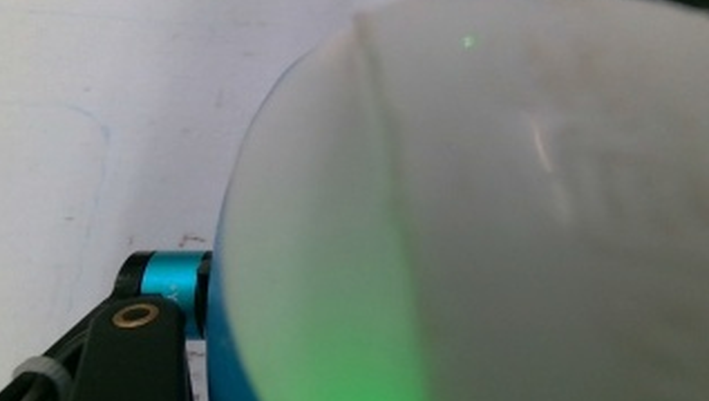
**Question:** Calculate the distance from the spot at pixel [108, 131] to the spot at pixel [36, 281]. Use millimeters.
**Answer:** approximately 99 mm

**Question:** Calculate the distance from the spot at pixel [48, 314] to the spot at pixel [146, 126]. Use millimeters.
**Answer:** approximately 124 mm

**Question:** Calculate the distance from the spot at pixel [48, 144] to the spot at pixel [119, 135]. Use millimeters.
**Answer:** approximately 43 mm

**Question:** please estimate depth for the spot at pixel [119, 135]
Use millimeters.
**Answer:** approximately 308 mm

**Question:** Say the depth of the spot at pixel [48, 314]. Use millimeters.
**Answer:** approximately 266 mm

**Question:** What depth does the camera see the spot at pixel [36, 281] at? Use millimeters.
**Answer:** approximately 272 mm

